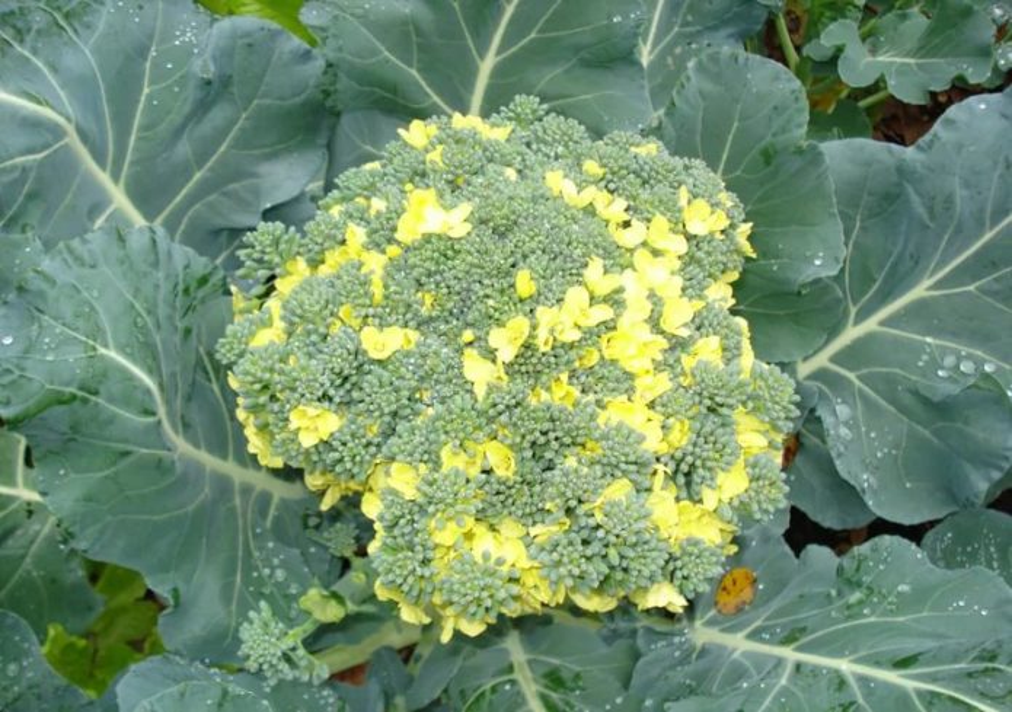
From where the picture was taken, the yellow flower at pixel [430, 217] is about 52 centimetres away.
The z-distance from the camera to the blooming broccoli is 51 centimetres.
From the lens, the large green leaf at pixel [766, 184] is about 56 centimetres away.
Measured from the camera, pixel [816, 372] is 59 centimetres away.
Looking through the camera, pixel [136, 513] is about 52 centimetres away.
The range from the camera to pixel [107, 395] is 51 centimetres.
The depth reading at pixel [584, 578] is 50 centimetres.
